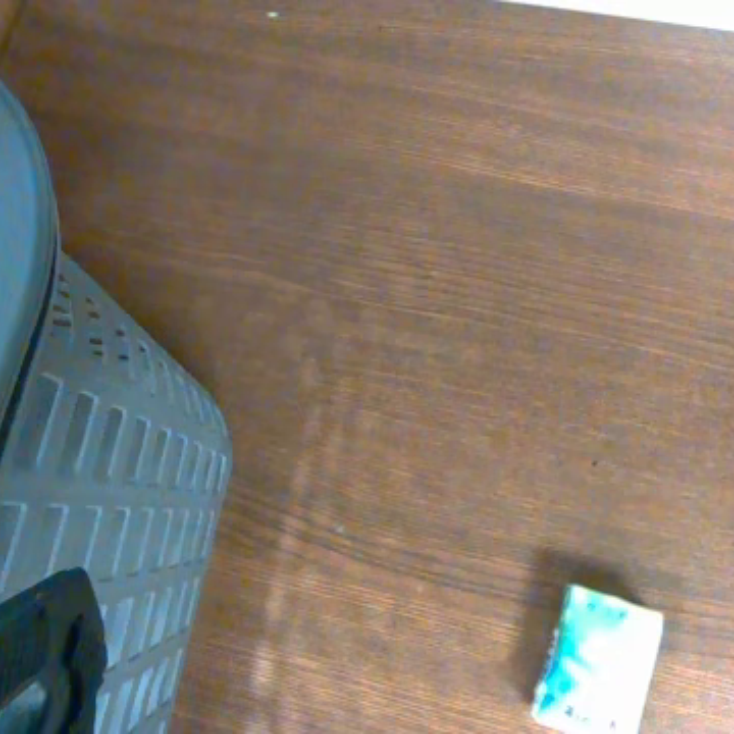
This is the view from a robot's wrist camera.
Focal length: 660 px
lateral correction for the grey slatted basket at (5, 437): 3.9 in left
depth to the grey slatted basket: 6.1 in
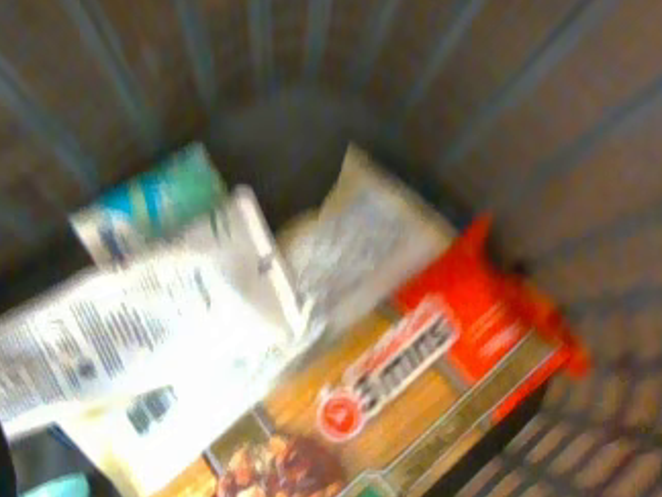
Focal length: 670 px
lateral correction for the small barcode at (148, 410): 3.8 in left
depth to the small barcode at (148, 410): 12.7 in
